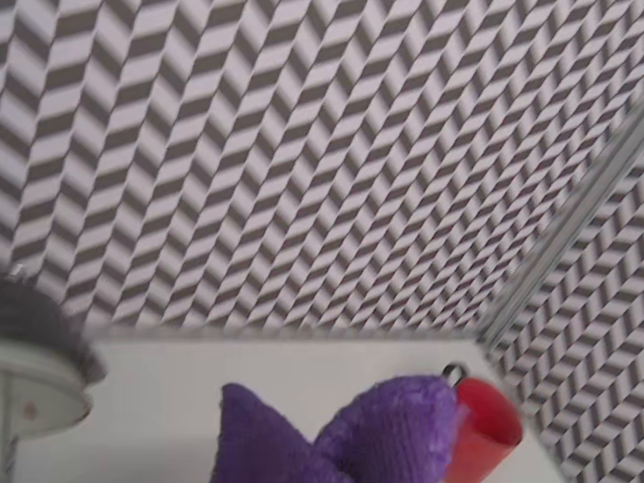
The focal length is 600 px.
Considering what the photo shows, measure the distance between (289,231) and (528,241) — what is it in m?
0.378

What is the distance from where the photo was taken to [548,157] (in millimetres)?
741

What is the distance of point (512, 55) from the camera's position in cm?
60.4

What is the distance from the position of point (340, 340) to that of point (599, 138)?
41.2 cm

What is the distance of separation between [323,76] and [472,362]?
0.522 m

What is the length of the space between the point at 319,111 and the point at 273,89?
0.178 feet

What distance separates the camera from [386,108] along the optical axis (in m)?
0.583

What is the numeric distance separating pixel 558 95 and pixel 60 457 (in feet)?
1.989

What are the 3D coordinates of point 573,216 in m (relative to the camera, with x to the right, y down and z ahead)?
(0.348, -0.033, 0.813)

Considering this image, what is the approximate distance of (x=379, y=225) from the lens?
27.28 inches

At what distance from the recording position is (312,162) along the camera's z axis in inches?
23.16

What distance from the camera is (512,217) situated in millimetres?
792

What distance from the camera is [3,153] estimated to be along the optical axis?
0.461m

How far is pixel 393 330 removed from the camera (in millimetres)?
837

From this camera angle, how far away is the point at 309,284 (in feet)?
2.321

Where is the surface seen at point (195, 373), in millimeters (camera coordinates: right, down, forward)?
(-127, 128, 625)

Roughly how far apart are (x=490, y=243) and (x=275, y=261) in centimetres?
31.8

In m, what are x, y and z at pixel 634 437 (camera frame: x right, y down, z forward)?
(0.397, 0.232, 0.753)
